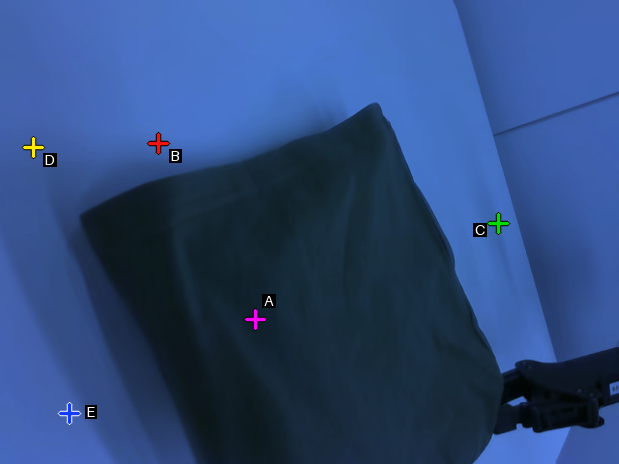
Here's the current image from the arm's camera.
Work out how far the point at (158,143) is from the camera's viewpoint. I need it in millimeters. Approx. 280 millimetres
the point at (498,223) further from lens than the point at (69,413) Yep
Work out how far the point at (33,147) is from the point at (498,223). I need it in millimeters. Approx. 585 millimetres
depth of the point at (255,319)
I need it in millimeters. Approx. 250 millimetres
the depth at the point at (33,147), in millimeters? Approx. 226 millimetres
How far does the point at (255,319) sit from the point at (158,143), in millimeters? Approx. 98 millimetres
